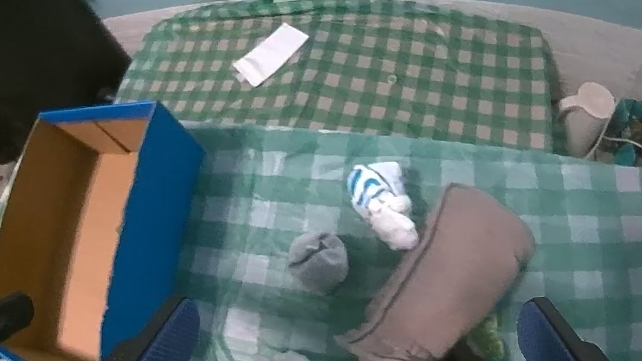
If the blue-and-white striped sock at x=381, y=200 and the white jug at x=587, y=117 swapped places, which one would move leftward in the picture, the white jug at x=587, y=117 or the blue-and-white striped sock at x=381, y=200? the white jug
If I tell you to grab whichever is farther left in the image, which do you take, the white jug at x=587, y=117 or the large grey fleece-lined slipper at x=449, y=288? the large grey fleece-lined slipper
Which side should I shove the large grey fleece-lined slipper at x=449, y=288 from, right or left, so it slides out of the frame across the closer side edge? left
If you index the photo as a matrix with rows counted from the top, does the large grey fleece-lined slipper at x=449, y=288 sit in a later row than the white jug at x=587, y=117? yes
